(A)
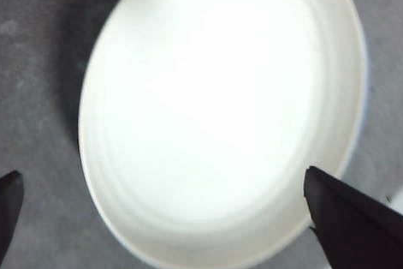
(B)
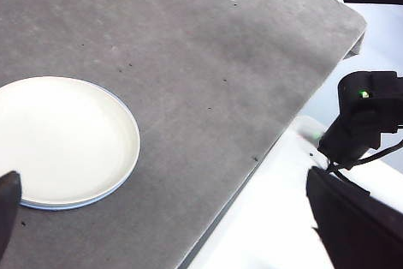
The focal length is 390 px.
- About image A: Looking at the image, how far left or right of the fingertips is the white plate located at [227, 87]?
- right by 4.0 cm
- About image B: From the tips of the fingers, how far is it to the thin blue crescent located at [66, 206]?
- ~35.6 cm
